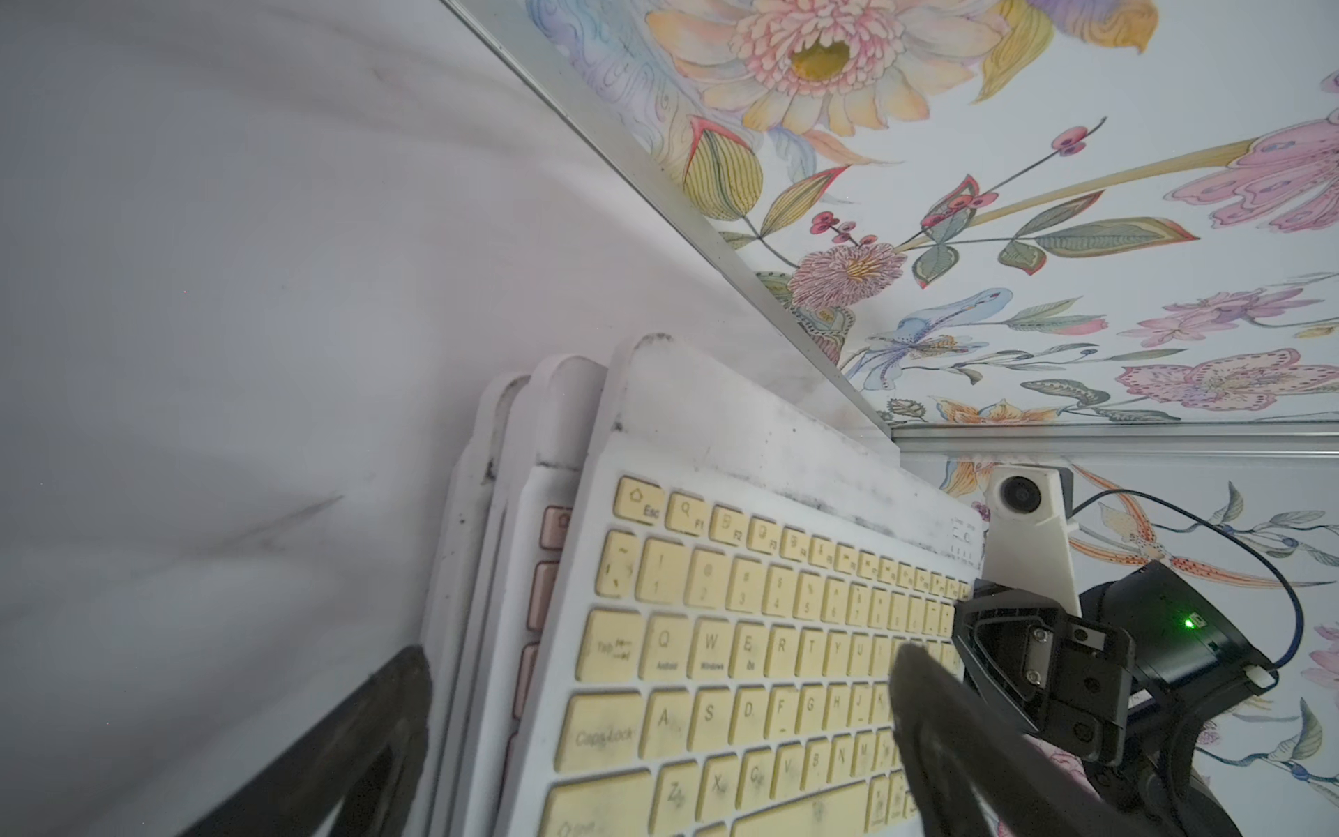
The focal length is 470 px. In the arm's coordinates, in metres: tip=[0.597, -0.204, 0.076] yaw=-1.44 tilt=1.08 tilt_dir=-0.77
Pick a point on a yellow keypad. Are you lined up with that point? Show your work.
Yellow keypad: at (639, 501)
Going straight down, the gripper lands at: (614, 658)
Gap right in the picture ~ 0.004 m
Gap up in the picture ~ 0.032 m
Picture right, in the arm's axes = (cos(yaw), sin(yaw)) = (cos(-1.44), sin(-1.44)) = (0.130, -0.991)
Picture up, in the arm's axes = (-sin(yaw), cos(yaw)) = (0.991, 0.130)
Move = gap right * picture right + gap up * picture up = 0.004 * (0.130, -0.991) + 0.032 * (0.991, 0.130) = (0.032, 0.000) m
Goal = tip + move = (0.597, -0.204) + (0.032, 0.000) = (0.629, -0.204) m
Length of the move = sqrt(0.032**2 + 0.000**2) = 0.032 m
Lined up (within 0.02 m)? 0.032 >= 0.02, so no
